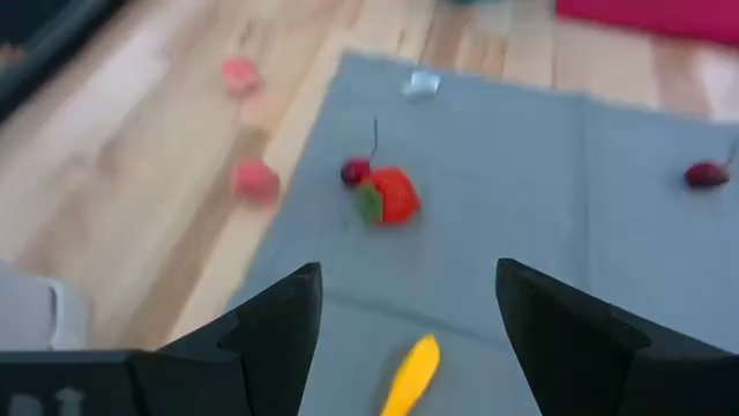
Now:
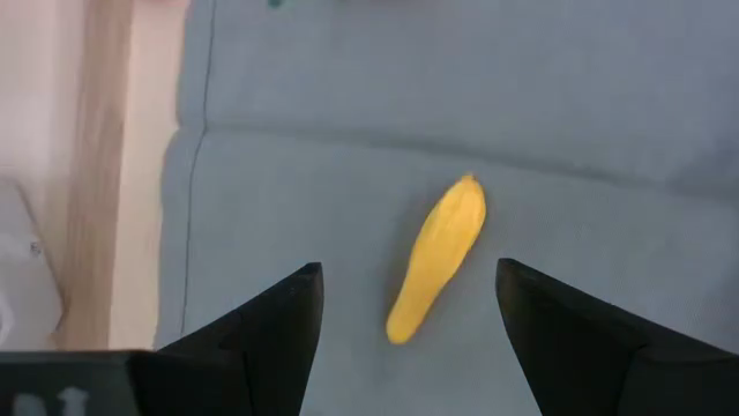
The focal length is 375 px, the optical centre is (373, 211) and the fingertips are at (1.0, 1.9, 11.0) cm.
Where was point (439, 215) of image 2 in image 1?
[413, 354]
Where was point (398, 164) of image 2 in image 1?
[388, 323]
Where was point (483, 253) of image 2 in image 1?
[436, 391]
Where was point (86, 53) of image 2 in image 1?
[190, 228]
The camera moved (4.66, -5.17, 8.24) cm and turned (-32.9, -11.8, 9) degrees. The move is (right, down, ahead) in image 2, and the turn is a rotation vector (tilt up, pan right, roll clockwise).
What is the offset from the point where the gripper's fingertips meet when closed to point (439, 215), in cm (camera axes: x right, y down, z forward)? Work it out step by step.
In image 1: (413, 354)
Lens distortion: small
Corrected for the turn = (413, 354) rotated by (32.9, 11.8, -9) degrees = (498, 118)
Shift in y = 118 - 215 = -97 px
Pixels from centre = 118 - 211 = -93 px
Depth = (focal length · move down - pixels from centre · move ahead) / shift = (375 · (-5.17) - (-93) · 8.24) / (-97) = (-1938.75 - (-766.32)) / (-97) = -1172.43 / (-97) = 12.1 cm
Right of the camera = (x - centre x) · depth / focal length = (439 - 373) · 12.1 / 375 = 2.1 cm
Down from the camera = (y - centre y) · depth / focal length = (215 - 211) · 12.1 / 375 = 0.1 cm
From the fingertips = (right, down, depth) - fingertips = (2.1, 0.1, 12.1) - (1.0, 1.9, 11.0) = (1.1, -1.8, 1.1) cm
Would closing now pinch that exact spot? no
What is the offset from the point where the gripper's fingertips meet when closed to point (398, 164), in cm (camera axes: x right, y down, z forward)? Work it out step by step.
In image 1: (388, 323)
Lens distortion: small
Corrected for the turn = (388, 323) rotated by (32.9, 11.8, -9) degrees = (469, 91)
Shift in y = 91 - 164 = -73 px
Pixels from centre = 91 - 211 = -120 px
Depth = (focal length · move down - pixels from centre · move ahead) / shift = (375 · (-5.17) - (-120) · 8.24) / (-73) = (-1938.75 - (-988.8)) / (-73) = -949.95 / (-73) = 13.0 cm
Right of the camera = (x - centre x) · depth / focal length = (398 - 373) · 13.0 / 375 = 0.9 cm
Down from the camera = (y - centre y) · depth / focal length = (164 - 211) · 13.0 / 375 = -1.6 cm
From the fingertips = (right, down, depth) - fingertips = (0.9, -1.6, 13.0) - (1.0, 1.9, 11.0) = (-0.1, -3.5, 2.0) cm
Would closing now pinch that exact spot? no
